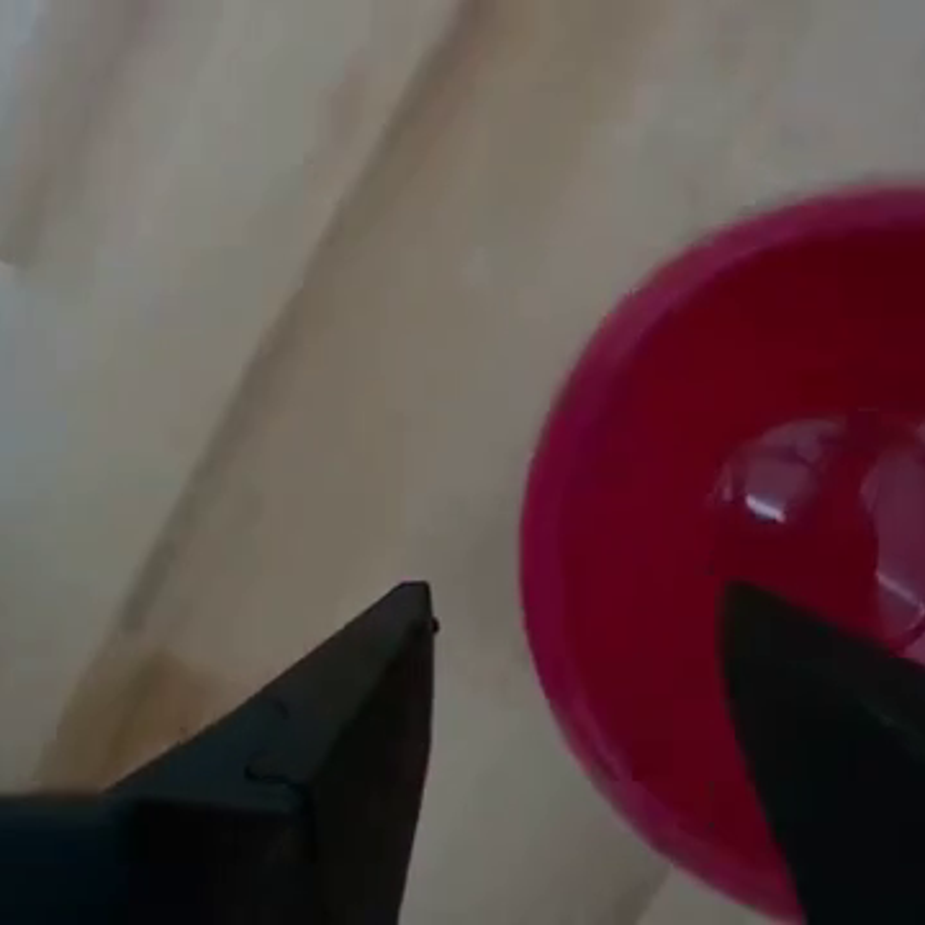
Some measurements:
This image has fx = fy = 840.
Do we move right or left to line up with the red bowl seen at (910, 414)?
right
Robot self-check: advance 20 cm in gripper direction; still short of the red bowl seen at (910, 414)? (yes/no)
no
